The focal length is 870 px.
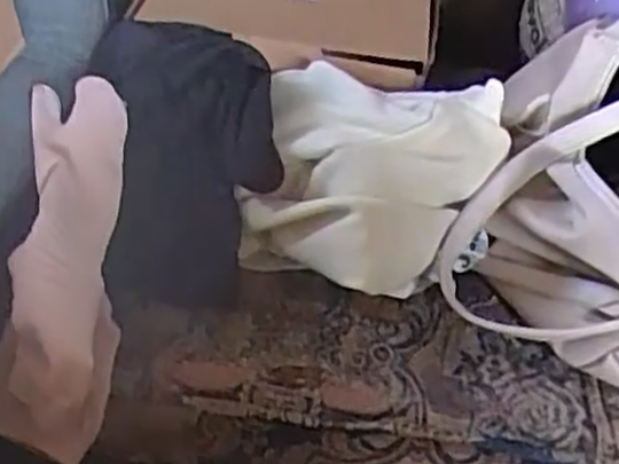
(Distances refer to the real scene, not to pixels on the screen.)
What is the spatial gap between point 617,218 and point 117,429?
358mm

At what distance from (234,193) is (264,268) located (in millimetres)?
66

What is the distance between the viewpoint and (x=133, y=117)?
2.287 ft

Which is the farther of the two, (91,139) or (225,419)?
(91,139)

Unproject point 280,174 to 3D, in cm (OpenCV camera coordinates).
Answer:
(-2.1, -4.1, 62.7)

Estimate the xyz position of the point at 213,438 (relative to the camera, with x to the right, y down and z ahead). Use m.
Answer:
(-0.065, 0.140, 0.589)

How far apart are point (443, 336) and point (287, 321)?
11.2 cm

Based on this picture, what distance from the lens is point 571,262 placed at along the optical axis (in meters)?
0.645

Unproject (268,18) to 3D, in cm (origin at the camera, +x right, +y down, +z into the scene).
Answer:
(-4.8, -25.3, 103.7)

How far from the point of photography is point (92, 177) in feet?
2.097

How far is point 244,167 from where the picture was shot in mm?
653

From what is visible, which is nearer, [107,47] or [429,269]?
[429,269]

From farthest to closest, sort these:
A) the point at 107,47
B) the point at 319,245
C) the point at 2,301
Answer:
the point at 107,47 → the point at 319,245 → the point at 2,301

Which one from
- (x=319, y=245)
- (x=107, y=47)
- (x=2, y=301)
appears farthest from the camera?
(x=107, y=47)

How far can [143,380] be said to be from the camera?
1.973 feet

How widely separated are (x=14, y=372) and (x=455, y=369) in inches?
11.71

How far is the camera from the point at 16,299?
55.7cm

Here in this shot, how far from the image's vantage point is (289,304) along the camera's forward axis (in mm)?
651

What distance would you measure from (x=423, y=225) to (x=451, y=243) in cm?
3.1

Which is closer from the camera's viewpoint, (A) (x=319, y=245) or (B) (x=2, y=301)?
(B) (x=2, y=301)

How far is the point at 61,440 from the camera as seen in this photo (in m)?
0.556

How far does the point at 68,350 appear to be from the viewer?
54.5 cm

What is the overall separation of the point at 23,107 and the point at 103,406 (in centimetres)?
23.7
